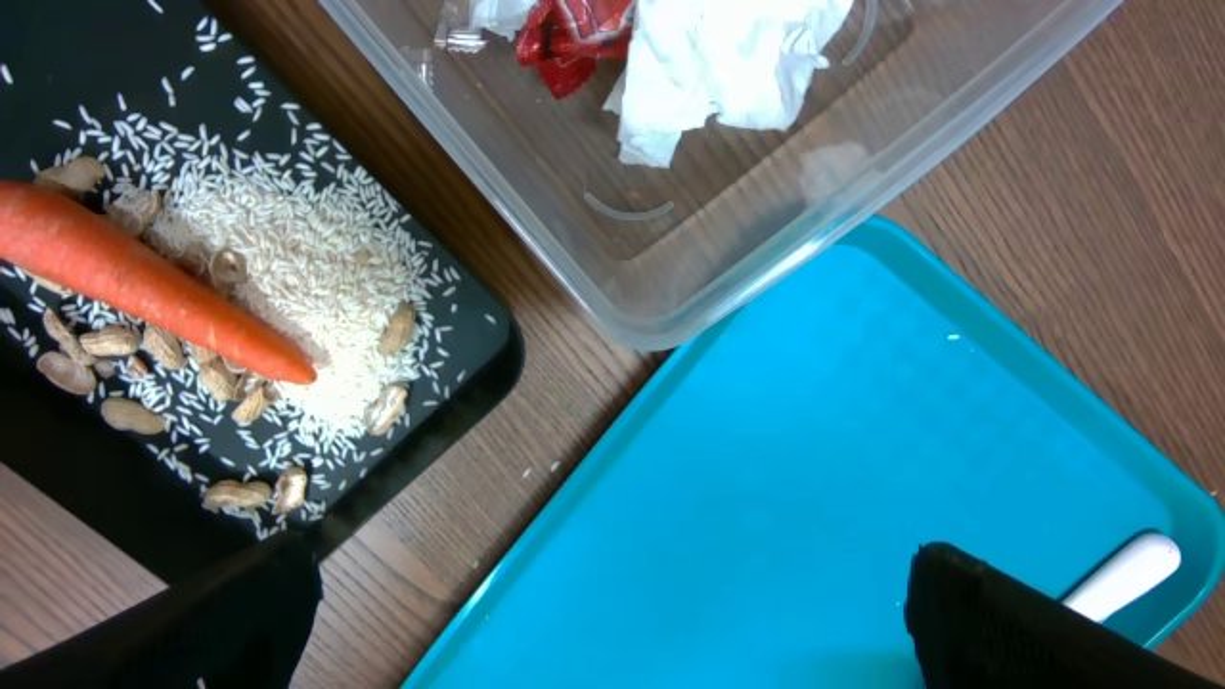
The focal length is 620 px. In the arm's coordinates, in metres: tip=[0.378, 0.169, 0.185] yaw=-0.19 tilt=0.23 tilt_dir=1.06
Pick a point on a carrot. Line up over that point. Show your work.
Carrot: pixel (62, 240)
Spot straight below the gripper: (583, 319)
Gap right in the image ≈ -0.193 m
Gap up in the image ≈ 0.038 m
Image right, in the arm's axes = (cos(yaw), sin(yaw)) = (cos(-0.19), sin(-0.19)) = (0.982, -0.189)
Image up, in the arm's axes = (-sin(yaw), cos(yaw)) = (0.189, 0.982)
Move = gap right · image right + gap up · image up = -0.193 · (0.982, -0.189) + 0.038 · (0.189, 0.982) = (-0.182, 0.074) m
Goal = tip + move = (0.378, 0.169) + (-0.182, 0.074) = (0.196, 0.243) m
Length of the move = √((-0.182)² + 0.074²) = 0.196 m
Lined up before moving (within 0.02 m)? 0.196 ≥ 0.02, so no
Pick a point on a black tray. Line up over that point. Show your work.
Black tray: pixel (87, 50)
Spot straight below the gripper: (583, 319)
Gap right in the image ≈ -0.191 m
Gap up in the image ≈ 0.108 m
Image right, in the arm's axes = (cos(yaw), sin(yaw)) = (cos(-0.19), sin(-0.19)) = (0.982, -0.189)
Image up, in the arm's axes = (-sin(yaw), cos(yaw)) = (0.189, 0.982)
Move = gap right · image right + gap up · image up = -0.191 · (0.982, -0.189) + 0.108 · (0.189, 0.982) = (-0.167, 0.142) m
Goal = tip + move = (0.378, 0.169) + (-0.167, 0.142) = (0.211, 0.311) m
Length of the move = √((-0.167)² + 0.142²) = 0.219 m
Lined up before moving (within 0.02 m)? 0.219 ≥ 0.02, so no
